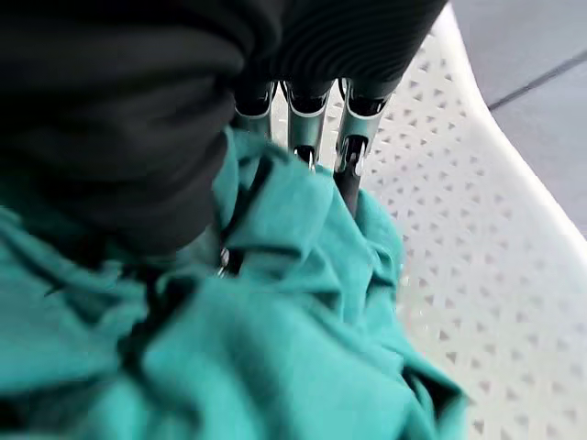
Query: Which is farther from the spot the photo was taken from, the spot at pixel (182, 111) or the spot at pixel (346, 127)?
Result: the spot at pixel (346, 127)
Query: Now find how far the spot at pixel (346, 127) is from the spot at pixel (261, 148). Roughly is fine. Write numbers in words.
Result: thirty-nine millimetres
Query: At what distance from the camera does the spot at pixel (117, 326) appear? Roughly is fine. Write numbers in words.
Result: seventy-two millimetres
Query: In this picture, how far from the camera is the spot at pixel (255, 84)? Roughly is fine. Write numbers in words.
Result: ninety-two millimetres
Query: Report the depth value at the spot at pixel (185, 226). Roughly is fine. Write numbers in words.
Result: seventy-seven millimetres
